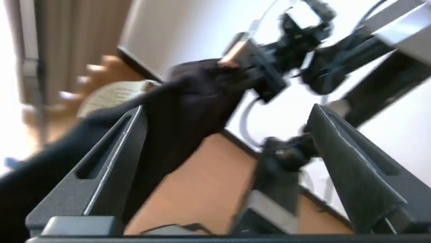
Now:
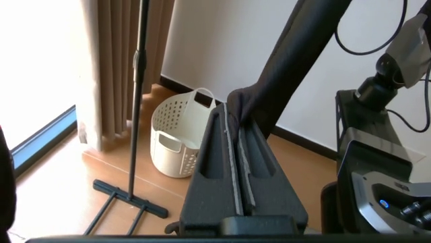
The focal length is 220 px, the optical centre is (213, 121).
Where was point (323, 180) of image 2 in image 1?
hidden
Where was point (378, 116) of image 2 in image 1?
[289, 177]
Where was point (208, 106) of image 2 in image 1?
hidden
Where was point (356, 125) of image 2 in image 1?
[264, 185]
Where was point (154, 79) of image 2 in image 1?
[109, 51]
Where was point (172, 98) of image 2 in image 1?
[117, 83]
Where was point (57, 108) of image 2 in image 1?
out of view
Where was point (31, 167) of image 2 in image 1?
out of view
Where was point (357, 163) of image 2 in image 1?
[244, 232]
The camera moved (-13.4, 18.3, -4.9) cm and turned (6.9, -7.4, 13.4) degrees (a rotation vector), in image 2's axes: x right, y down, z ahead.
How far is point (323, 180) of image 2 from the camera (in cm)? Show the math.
Match in image 1: hidden, so can't triangulate
Estimated depth ~ 158.3 cm
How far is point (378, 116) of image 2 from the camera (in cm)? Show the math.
Match in image 1: (289, 177)
Lens distortion: small
With the camera's turn undone = (289, 177) rotated by (-6.9, 7.4, -13.4) degrees = (341, 186)
Parallax in y = 186 - 116 = 70 px
Pixels from centre = 186 - 121 = 65 px
Depth = (focal length * move down - pixels from centre * move ahead) / parallax = (220 * 18.3 - 65 * (-4.9)) / 70 = (4026 - (-318.5)) / 70 = 4344.5 / 70 = 62.1 cm
